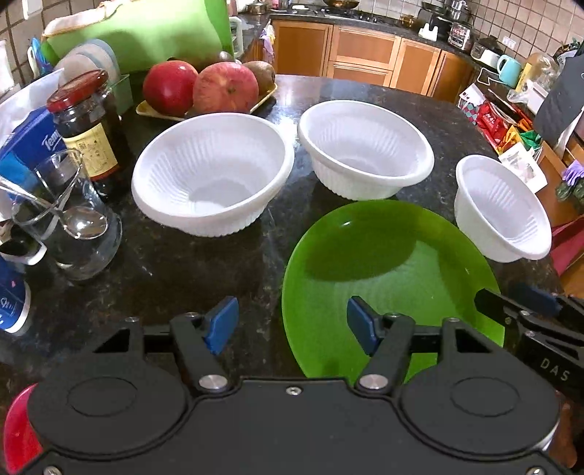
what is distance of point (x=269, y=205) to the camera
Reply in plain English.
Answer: The z-distance from the camera to point (x=269, y=205) is 24.5 centimetres.
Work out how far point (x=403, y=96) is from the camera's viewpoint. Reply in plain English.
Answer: From the lens, point (x=403, y=96) is about 41.7 centimetres away.
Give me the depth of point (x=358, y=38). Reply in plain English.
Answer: The distance between the camera and point (x=358, y=38) comes out to 171.8 centimetres.
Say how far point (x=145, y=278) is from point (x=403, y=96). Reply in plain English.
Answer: Measured in 3D, the distance from point (x=145, y=278) to point (x=403, y=96) is 48.3 centimetres.
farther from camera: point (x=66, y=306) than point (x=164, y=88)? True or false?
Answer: False.
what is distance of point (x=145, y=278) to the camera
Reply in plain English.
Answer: Point (x=145, y=278) appears at a camera distance of 19.5 centimetres.
